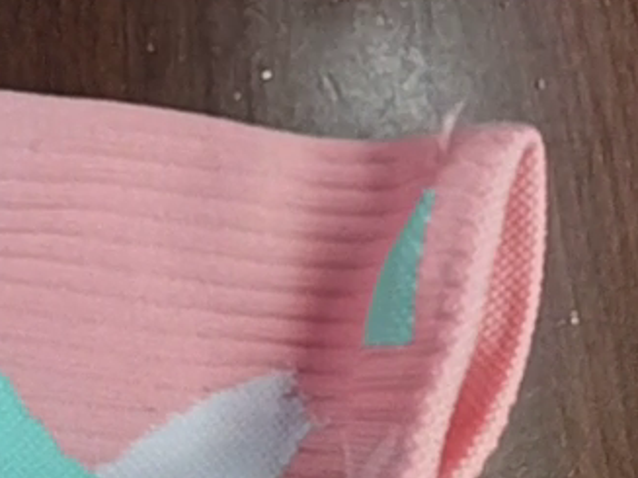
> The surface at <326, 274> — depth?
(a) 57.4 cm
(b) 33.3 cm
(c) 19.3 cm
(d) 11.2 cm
(d) 11.2 cm
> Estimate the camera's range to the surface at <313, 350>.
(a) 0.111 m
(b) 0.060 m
(a) 0.111 m
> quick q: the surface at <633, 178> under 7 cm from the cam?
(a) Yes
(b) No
(b) No
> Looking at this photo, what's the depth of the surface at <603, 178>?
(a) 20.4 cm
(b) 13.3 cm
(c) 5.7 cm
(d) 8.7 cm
(b) 13.3 cm
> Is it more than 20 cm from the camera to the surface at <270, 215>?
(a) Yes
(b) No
(b) No
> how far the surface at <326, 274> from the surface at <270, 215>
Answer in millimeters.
14 mm
